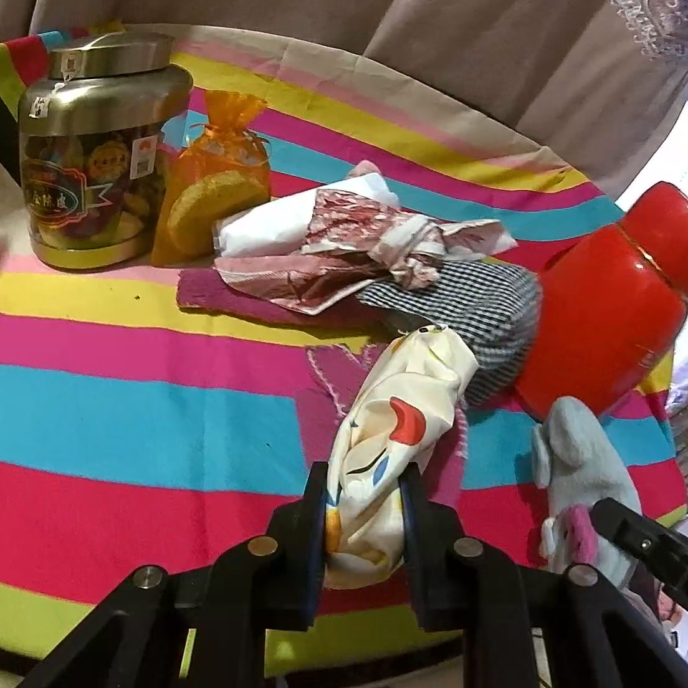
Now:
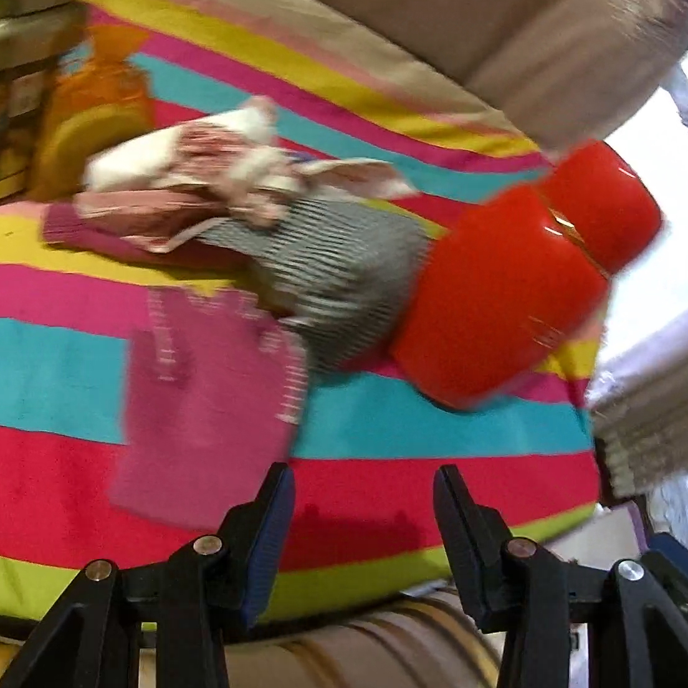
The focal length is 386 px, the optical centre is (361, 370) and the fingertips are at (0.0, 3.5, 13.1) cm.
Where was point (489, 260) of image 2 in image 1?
[593, 298]
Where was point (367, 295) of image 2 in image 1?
[517, 341]
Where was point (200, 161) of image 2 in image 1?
[346, 228]
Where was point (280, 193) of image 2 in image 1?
[431, 257]
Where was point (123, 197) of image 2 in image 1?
[268, 263]
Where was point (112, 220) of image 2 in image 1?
[255, 284]
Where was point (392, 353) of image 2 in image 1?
[518, 389]
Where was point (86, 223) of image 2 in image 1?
[225, 287]
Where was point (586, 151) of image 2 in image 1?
[653, 191]
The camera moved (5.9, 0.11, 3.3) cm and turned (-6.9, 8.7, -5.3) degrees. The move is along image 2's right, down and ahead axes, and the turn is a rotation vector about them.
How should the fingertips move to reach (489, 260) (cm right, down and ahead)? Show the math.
Same point in image 1: (593, 298)
Lens distortion: too large to triangulate
Estimated depth ≈ 22.8 cm
Right of the camera ≈ 8.1 cm
Down from the camera ≈ -7.0 cm
From the fingertips = (right, down, depth) - fingertips = (8.1, -7.0, 22.8) - (0.0, 3.5, 13.1) = (8.1, -10.5, 9.7) cm
Would closing now pinch that exact spot? no
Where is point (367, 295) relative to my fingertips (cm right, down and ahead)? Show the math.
Same point in image 1: (517, 341)
Lens distortion: too large to triangulate
Estimated depth ≈ 18.9 cm
Right of the camera = (x - centre x) × depth / focal length = (367 - 361) × 18.9 / 386 = 0.3 cm
Down from the camera = (y - centre y) × depth / focal length = (295 - 370) × 18.9 / 386 = -3.7 cm
From the fingertips = (right, down, depth) - fingertips = (0.3, -3.7, 18.9) - (0.0, 3.5, 13.1) = (0.3, -7.2, 5.8) cm
Would closing now pinch that exact spot? no
